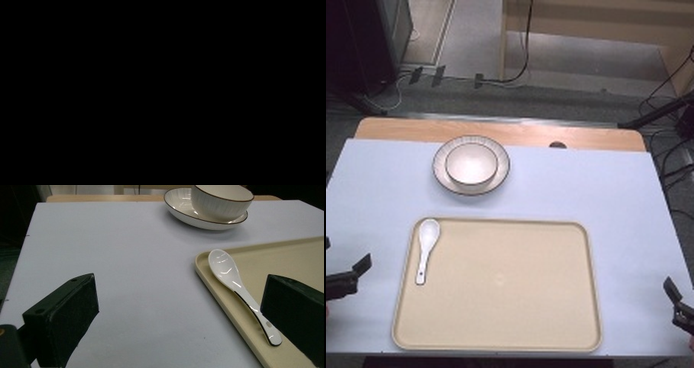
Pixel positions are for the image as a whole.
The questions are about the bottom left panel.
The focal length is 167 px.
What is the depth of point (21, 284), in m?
0.188
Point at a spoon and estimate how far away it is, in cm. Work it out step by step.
Location: (238, 288)
Endpoints: (213, 251), (276, 345)
Apparent span = √((276 − 213)² + (345 − 251)²) = 113 px
True span ≈ 13.3 cm
Depth = focal length × true span ÷ apparent span = 167 × 13.3 ÷ 113 = 19.7 cm
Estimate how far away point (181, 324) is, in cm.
17.7
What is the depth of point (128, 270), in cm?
22.5
